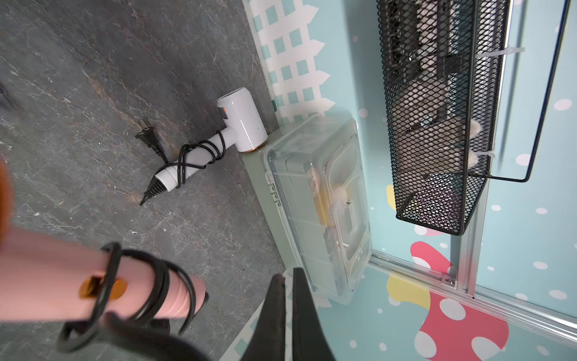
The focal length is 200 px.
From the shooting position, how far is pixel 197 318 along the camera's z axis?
441mm

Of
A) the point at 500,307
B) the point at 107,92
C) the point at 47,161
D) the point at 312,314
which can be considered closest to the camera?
the point at 312,314

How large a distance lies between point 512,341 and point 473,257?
0.537 ft

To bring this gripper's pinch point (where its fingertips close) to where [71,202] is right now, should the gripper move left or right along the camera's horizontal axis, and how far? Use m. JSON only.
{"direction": "left", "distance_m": 0.301}

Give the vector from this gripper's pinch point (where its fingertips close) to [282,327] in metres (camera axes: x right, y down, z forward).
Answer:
(-0.001, -0.003, -0.028)

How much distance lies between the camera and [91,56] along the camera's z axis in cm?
28.6

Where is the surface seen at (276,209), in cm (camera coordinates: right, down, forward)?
(-1.6, 7.3, 46.6)

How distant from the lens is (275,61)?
0.53m

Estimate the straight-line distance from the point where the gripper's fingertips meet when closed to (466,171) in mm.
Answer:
245

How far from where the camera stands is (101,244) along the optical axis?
313 mm

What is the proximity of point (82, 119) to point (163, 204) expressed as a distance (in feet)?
0.54

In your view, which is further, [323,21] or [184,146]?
[323,21]

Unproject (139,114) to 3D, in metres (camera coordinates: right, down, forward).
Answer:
(-0.239, -0.093, 0.334)

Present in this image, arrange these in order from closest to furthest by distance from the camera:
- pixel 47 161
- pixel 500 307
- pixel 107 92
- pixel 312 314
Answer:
pixel 312 314
pixel 47 161
pixel 107 92
pixel 500 307

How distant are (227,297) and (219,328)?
7.0cm

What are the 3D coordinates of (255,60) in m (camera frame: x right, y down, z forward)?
(-0.069, -0.261, 0.493)

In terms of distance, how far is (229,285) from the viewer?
1.623 ft

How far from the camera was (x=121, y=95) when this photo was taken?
1.032 ft

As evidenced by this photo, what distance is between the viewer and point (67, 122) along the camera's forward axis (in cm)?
27.5

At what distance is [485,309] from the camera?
17.84 inches

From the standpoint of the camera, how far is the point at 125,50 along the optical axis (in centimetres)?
31.3

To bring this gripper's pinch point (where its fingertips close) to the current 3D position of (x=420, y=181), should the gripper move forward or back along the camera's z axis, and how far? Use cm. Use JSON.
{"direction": "forward", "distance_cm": 17.8}

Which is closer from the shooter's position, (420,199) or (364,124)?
(420,199)

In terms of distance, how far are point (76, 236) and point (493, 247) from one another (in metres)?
0.75

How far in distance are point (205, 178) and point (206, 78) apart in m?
0.19

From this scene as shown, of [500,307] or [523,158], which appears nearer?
[523,158]

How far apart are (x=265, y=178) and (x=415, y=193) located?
10.71 inches
